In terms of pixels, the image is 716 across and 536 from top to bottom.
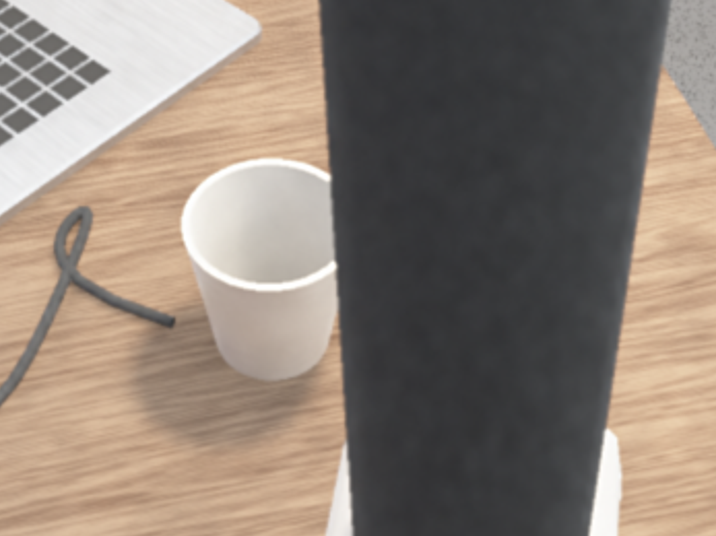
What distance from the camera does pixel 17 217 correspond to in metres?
0.824

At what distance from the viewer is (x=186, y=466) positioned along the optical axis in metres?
0.722

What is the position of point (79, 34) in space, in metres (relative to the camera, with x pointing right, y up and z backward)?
(-0.172, 0.145, -0.908)

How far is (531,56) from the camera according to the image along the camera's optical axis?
0.966 ft

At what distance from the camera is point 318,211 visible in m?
0.744

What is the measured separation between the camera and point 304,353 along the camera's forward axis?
29.28 inches

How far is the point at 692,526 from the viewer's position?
71.2 centimetres

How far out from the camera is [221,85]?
2.946ft

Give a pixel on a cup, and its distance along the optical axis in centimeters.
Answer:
(265,246), 77.0 centimeters

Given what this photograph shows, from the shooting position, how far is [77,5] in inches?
36.44
